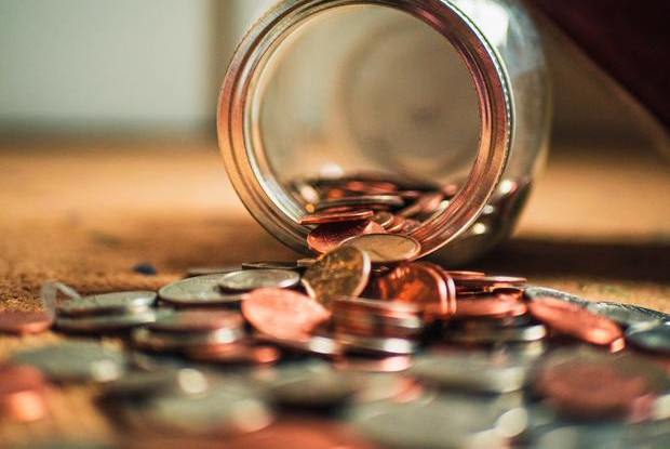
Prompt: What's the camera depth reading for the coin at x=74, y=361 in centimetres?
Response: 25.1

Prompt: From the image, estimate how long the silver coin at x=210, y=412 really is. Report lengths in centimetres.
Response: 2.2

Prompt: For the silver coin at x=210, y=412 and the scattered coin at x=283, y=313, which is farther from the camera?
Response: scattered coin

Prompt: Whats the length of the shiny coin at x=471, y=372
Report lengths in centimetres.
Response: 2.2

